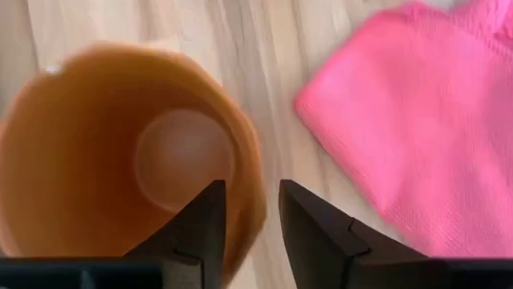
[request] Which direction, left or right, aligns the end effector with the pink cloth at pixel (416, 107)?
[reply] Pretty sure it's right.
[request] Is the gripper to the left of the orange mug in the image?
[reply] No.
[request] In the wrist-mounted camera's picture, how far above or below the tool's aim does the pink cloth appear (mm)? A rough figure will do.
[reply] Approximately 14 mm up.
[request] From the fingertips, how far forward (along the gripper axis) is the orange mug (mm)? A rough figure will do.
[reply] 60 mm forward.
